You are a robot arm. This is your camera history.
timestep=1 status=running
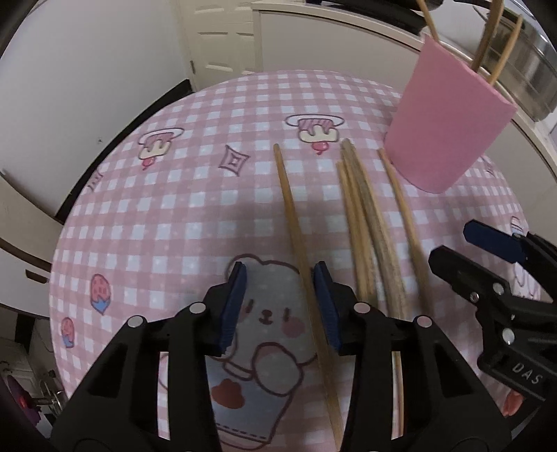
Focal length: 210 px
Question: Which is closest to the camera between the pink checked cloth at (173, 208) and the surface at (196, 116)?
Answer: The pink checked cloth at (173, 208)

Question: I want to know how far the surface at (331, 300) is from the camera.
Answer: 8.5 centimeters

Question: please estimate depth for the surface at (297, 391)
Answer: 9.3 centimeters

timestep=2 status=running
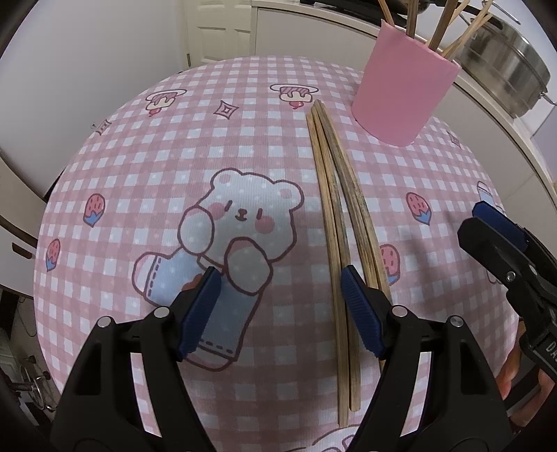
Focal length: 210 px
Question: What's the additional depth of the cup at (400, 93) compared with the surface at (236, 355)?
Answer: 4.0 centimeters

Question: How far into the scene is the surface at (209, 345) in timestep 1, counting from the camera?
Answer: 6.1 centimeters

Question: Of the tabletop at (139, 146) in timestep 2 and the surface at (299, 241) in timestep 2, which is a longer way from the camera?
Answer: The tabletop at (139, 146) in timestep 2

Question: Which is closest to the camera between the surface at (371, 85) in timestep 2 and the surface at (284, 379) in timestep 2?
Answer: The surface at (284, 379) in timestep 2

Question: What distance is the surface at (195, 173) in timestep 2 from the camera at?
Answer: 15.1 centimeters

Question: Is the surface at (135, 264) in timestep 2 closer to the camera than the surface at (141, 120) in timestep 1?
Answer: Yes

